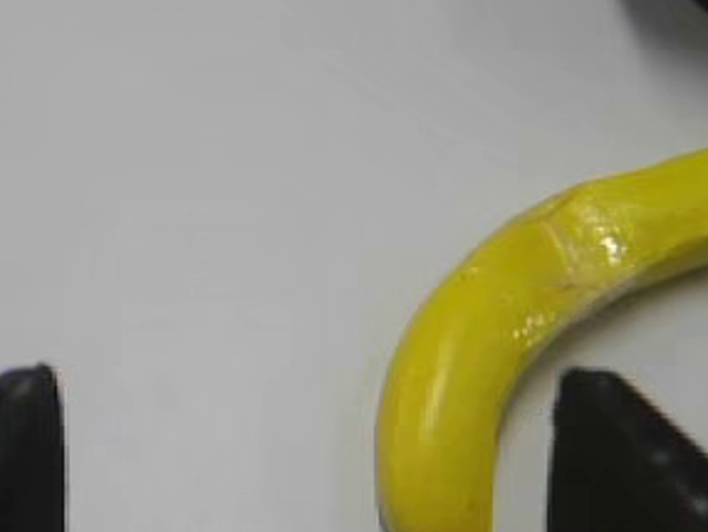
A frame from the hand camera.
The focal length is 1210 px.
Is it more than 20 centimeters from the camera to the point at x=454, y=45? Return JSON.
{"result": true}

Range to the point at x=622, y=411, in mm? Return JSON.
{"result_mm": 109}

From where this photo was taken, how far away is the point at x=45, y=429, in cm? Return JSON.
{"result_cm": 11.0}

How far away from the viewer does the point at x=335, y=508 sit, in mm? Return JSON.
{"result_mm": 358}

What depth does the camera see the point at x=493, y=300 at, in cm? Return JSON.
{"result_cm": 36.0}

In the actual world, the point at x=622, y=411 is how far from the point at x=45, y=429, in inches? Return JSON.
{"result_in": 2.0}

